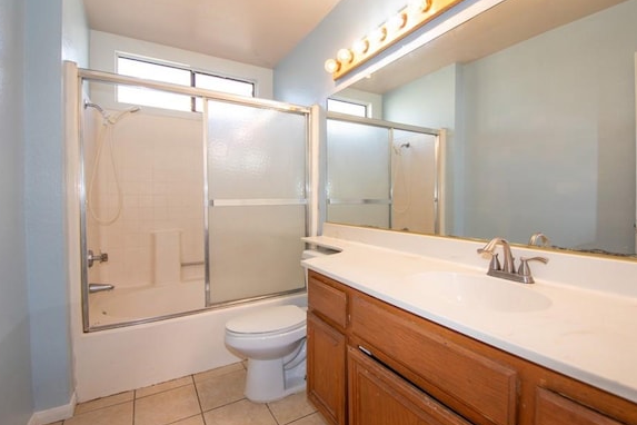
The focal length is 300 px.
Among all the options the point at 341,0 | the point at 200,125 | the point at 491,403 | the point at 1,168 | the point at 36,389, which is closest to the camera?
the point at 491,403

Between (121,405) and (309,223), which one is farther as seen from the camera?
(309,223)

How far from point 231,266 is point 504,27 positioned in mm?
2009

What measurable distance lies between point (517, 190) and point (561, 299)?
45 cm

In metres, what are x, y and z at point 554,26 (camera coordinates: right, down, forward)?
(0.82, -0.65, 0.98)

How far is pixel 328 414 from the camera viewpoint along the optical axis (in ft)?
4.21

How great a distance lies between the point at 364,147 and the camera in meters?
2.02

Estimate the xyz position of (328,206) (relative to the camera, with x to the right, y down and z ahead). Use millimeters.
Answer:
(84, -49, 2264)

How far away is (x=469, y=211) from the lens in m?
1.29

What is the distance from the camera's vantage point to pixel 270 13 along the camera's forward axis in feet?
7.25

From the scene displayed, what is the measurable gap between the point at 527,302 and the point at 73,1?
276 cm

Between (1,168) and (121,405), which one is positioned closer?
(1,168)

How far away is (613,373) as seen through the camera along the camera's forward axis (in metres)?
0.49

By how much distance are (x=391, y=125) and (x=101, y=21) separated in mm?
2425

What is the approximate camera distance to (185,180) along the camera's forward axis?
2.85 metres

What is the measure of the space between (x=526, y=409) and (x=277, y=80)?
3160 millimetres

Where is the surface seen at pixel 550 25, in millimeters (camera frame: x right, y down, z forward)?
(820, -660, 990)

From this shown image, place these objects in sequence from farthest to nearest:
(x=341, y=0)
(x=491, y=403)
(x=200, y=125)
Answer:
(x=200, y=125)
(x=341, y=0)
(x=491, y=403)

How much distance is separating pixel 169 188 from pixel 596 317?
2.96 meters

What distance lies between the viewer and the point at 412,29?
1.47 metres

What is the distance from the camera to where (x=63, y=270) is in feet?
5.14

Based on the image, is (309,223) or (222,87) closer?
(309,223)

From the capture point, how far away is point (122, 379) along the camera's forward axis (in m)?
1.77
